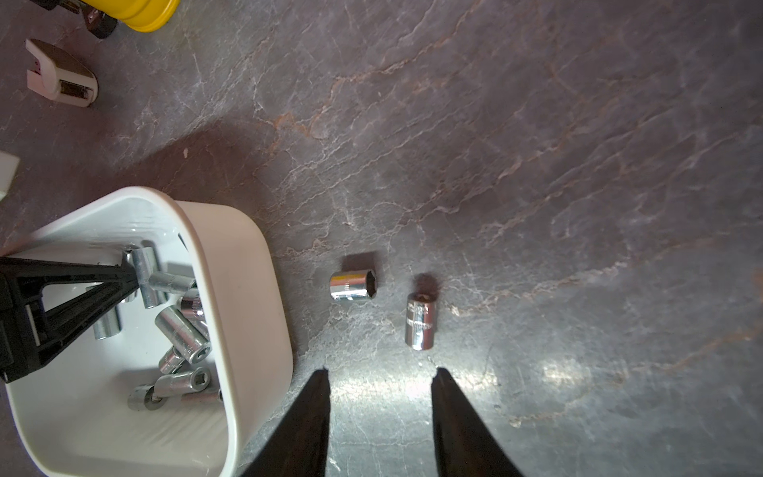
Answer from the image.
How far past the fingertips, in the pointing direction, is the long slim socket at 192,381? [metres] About 0.077 m
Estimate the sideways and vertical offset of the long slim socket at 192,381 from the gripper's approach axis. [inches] Left by 5.8 in; down by 4.2 in
